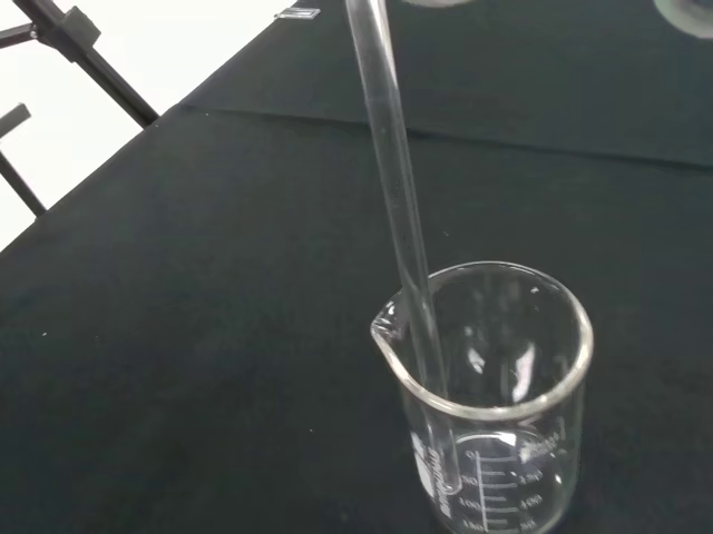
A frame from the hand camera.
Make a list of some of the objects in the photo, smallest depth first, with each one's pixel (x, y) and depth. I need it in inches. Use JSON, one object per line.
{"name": "clear glass beaker", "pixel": [500, 454], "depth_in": 8.7}
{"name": "black metal stand", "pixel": [71, 33], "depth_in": 21.9}
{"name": "black metal stand", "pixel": [15, 118], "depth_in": 71.9}

